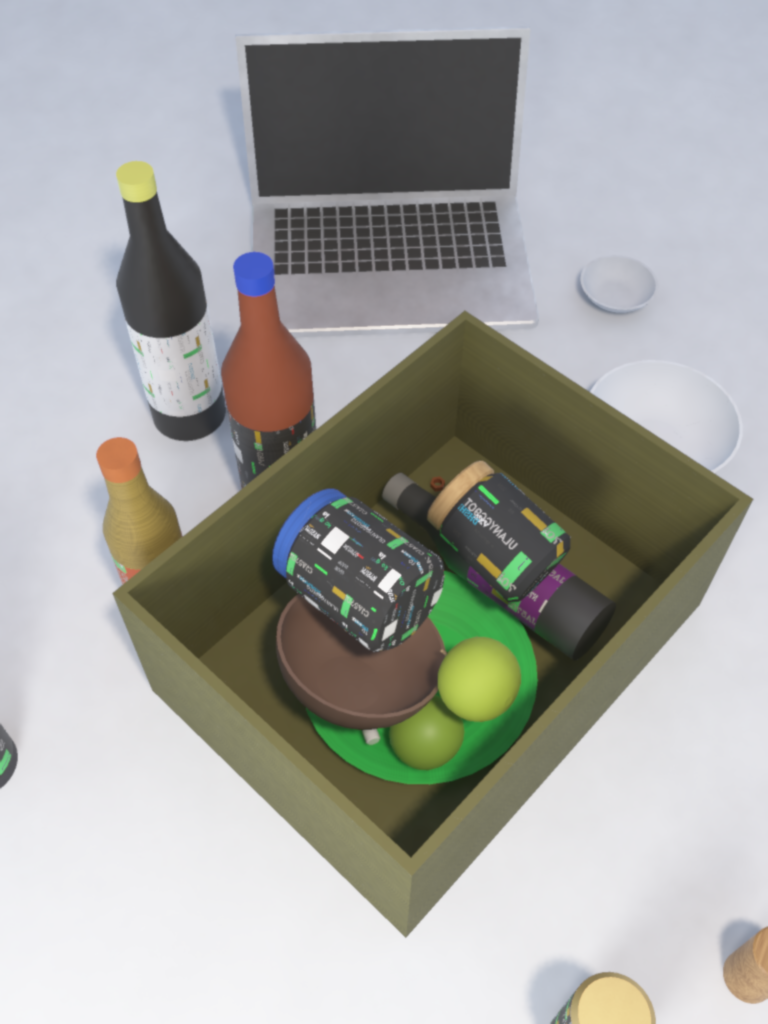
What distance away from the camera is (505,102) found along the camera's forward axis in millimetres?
1205

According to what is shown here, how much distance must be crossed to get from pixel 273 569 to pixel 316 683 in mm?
139

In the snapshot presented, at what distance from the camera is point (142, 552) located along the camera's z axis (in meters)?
0.85

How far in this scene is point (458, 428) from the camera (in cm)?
107.4

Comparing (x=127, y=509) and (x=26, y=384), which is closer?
(x=127, y=509)

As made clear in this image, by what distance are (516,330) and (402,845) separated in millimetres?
581

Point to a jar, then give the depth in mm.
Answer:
(498, 531), 839 mm

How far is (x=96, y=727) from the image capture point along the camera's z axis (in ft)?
2.99

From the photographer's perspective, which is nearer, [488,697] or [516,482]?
[488,697]

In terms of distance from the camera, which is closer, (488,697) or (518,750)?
(518,750)

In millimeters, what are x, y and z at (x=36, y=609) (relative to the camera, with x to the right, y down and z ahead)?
(-317, 89, 976)

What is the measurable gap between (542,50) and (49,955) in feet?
4.16

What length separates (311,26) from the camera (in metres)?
1.50

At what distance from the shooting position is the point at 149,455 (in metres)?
1.08

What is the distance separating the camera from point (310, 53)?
1.16 metres

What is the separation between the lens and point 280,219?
4.121 ft

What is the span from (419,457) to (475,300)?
0.764 feet

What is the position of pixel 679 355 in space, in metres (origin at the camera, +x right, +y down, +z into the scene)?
(0.319, -0.169, 1.156)
